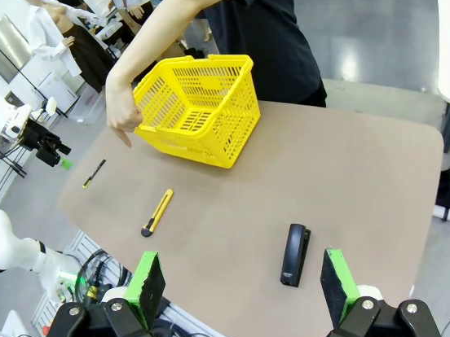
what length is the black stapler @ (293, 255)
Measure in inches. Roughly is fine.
about 5 inches
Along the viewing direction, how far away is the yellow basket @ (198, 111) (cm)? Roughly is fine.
about 93 centimetres
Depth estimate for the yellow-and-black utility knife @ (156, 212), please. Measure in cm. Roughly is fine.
about 76 centimetres
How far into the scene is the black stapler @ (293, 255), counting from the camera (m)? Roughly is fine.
about 0.52 metres
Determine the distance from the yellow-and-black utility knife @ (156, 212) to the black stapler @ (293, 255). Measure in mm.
about 402 millimetres
